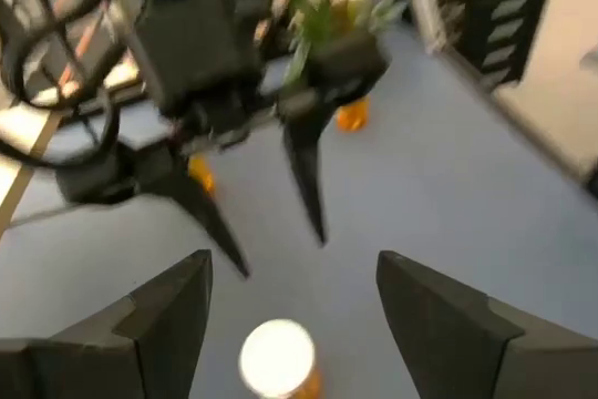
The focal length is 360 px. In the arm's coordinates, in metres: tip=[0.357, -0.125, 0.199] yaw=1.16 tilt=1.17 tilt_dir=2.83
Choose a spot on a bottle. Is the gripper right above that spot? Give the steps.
Bottle: pixel (277, 357)
Where the gripper would land: below the image
Gap right in the image ~ -0.030 m
Gap up in the image ~ 0.028 m
Image right, in the arm's axes = (cos(yaw), sin(yaw)) = (cos(1.16), sin(1.16)) = (0.399, 0.917)
Image up, in the arm's axes = (-sin(yaw), cos(yaw)) = (-0.917, 0.399)
Move = gap right * image right + gap up * image up = -0.030 * (0.399, 0.917) + 0.028 * (-0.917, 0.399) = (-0.038, -0.016) m
Goal = tip + move = (0.357, -0.125) + (-0.038, -0.016) = (0.319, -0.141) m
Length of the move = sqrt((-0.038)**2 + (-0.016)**2) = 0.041 m
Lined up (within 0.02 m)? 0.041 >= 0.02, so no
